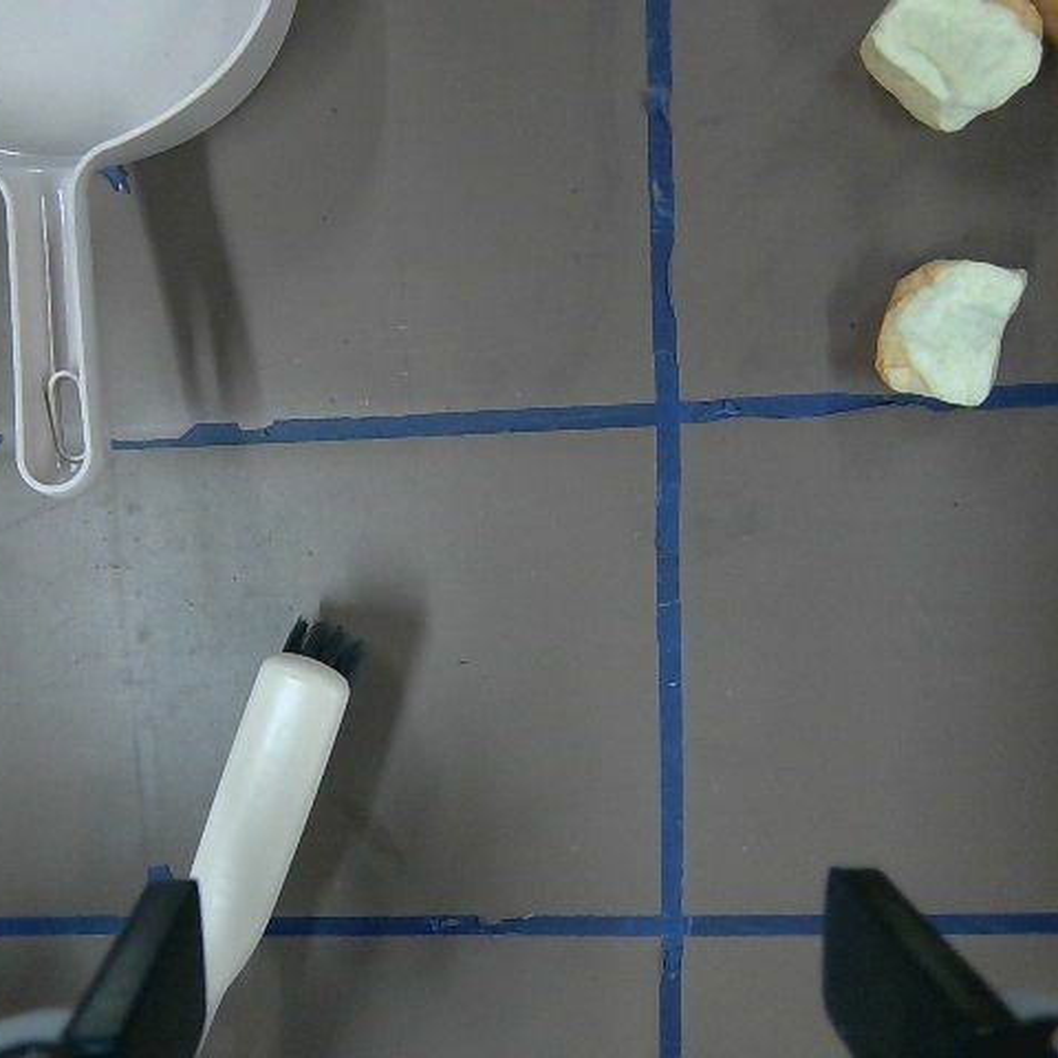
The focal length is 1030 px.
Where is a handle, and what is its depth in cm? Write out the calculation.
Pixel: (60, 441)
Edges: (41, 171), (64, 496)
Span in pixels = sqrt((64 - 41)^2 + (496 - 171)^2) = 326 px
True span ≈ 12.8 cm
Depth = focal length * true span / span in pixels = 1030 * 12.8 / 326 = 40.4 cm
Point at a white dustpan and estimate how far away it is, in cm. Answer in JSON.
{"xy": [31, 93], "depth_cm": 44.8}
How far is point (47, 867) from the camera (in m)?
0.50
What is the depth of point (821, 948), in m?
0.47
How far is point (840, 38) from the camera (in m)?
0.42
